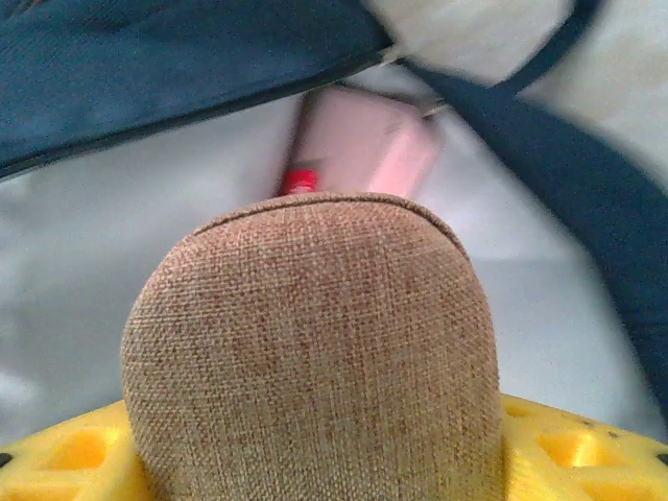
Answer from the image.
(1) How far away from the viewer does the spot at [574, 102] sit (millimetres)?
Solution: 237 millimetres
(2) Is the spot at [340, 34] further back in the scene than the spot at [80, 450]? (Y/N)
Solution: Y
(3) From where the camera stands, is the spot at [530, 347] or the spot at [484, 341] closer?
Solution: The spot at [484, 341]
